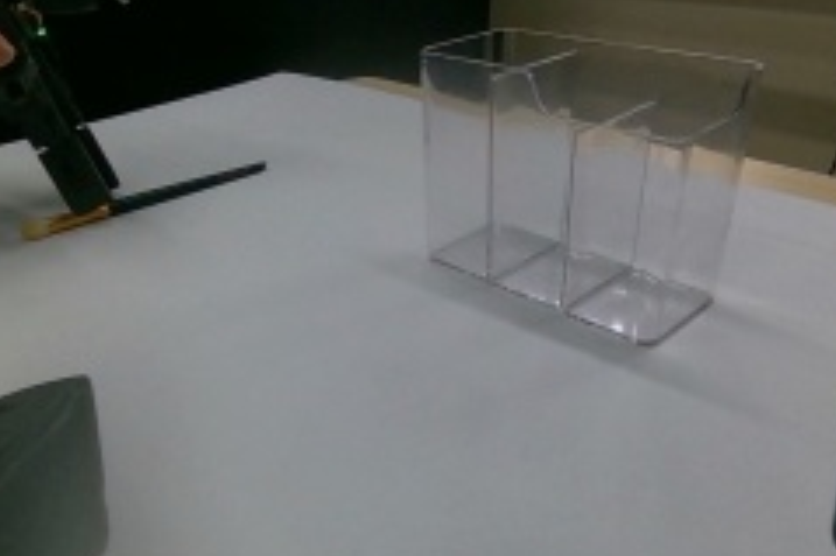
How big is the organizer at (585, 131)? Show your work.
Actual span: about 13.1 cm
Opposite edges: (427, 166), (732, 206)
Span in pixels = sqrt((732 - 427)^2 + (206 - 166)^2) = 308 px
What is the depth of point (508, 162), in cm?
31.4
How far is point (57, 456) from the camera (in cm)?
7.4
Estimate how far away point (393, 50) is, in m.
1.420
